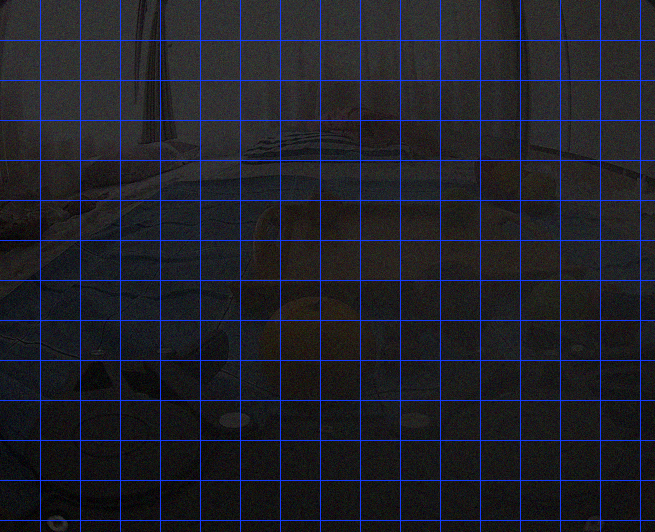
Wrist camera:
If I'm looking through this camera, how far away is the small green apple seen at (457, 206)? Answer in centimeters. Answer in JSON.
{"value_cm": 42}
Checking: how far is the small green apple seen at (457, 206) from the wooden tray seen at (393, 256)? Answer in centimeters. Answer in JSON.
{"value_cm": 16}
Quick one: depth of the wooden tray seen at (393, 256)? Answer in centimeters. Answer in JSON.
{"value_cm": 34}
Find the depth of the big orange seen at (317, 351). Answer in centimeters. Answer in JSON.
{"value_cm": 14}
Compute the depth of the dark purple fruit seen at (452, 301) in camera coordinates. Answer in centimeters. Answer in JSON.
{"value_cm": 20}
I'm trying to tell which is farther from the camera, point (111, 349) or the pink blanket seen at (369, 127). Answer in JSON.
{"value": "pink blanket seen at (369, 127)"}
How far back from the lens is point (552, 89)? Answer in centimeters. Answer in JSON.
{"value_cm": 114}
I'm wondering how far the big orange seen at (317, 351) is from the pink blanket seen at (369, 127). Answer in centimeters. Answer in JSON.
{"value_cm": 121}
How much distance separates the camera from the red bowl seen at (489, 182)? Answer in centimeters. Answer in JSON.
{"value_cm": 58}
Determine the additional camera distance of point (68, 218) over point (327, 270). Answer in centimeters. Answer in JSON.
{"value_cm": 28}
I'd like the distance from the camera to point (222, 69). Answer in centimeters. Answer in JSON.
{"value_cm": 148}
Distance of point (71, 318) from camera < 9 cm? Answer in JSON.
{"value": false}
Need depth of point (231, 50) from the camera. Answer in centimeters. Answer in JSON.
{"value_cm": 143}
